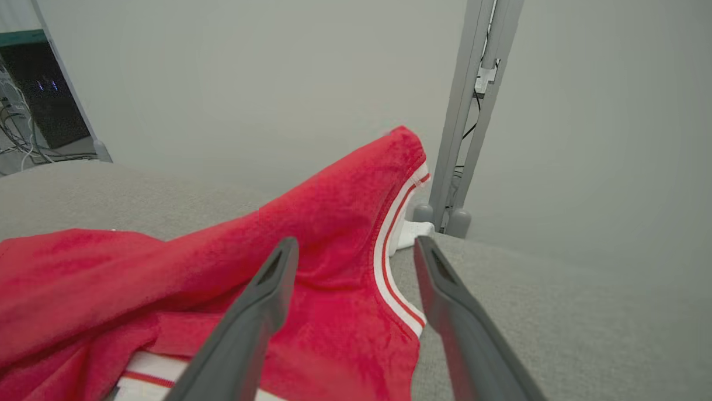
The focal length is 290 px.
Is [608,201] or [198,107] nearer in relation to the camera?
[608,201]

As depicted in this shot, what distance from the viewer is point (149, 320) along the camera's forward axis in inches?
6.14

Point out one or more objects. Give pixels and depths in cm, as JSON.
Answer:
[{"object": "striped collar", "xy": [381, 261], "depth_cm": 21.7}]

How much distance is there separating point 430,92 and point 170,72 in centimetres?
55.2

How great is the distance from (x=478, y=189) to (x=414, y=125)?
0.550 feet

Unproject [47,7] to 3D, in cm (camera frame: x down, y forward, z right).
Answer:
(-46.1, 65.8, -73.2)

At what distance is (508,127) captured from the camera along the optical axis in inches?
18.70

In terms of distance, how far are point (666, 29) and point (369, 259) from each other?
47.6 cm

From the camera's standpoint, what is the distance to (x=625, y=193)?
452 millimetres

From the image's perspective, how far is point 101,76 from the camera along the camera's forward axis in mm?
710

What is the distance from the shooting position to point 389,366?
0.157 meters

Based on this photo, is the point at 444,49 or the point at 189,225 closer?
the point at 189,225

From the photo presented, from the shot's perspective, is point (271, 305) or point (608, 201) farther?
point (608, 201)

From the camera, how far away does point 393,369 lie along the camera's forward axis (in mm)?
156

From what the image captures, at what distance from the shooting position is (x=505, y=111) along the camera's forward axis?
1.531 feet

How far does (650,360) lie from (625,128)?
1.222 feet

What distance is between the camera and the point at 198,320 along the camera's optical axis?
161 mm

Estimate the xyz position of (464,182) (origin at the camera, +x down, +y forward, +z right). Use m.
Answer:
(-0.033, 0.544, 0.200)
